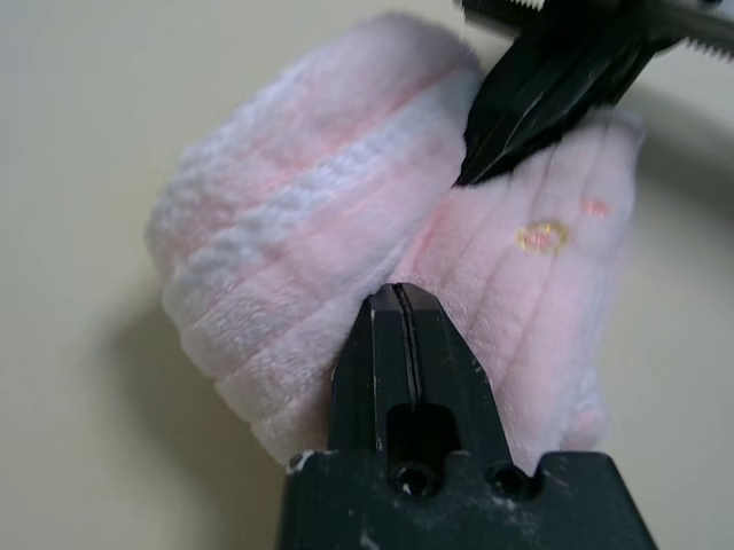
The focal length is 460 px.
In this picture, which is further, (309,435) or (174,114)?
(174,114)

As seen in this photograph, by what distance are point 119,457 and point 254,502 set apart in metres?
0.037

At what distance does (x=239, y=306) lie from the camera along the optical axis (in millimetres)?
95

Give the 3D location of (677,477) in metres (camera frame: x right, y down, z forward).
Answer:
(0.096, 0.062, 0.138)

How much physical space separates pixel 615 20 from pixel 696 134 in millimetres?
113

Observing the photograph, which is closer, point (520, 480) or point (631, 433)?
point (520, 480)

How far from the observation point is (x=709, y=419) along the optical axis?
0.489 feet

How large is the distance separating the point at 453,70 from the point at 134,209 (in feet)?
0.374

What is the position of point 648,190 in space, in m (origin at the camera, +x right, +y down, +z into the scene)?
(0.123, -0.037, 0.194)

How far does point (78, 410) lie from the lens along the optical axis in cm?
12.2

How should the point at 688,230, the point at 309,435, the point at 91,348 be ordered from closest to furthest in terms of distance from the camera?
the point at 309,435
the point at 91,348
the point at 688,230

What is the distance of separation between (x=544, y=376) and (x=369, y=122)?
2.94 inches

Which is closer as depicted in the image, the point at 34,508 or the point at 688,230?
the point at 34,508

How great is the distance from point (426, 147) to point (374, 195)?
0.027m

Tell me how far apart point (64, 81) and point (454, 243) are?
16.4 centimetres

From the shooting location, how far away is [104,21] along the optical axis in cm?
19.5

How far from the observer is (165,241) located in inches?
4.03

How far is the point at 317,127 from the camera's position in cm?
10.8

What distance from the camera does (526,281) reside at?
112mm

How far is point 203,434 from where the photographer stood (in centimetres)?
12.3

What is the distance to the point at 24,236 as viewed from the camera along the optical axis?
14.4 centimetres

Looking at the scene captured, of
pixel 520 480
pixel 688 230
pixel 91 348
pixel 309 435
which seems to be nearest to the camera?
pixel 520 480

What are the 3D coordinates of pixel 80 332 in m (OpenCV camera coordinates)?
(-0.083, 0.016, 0.132)
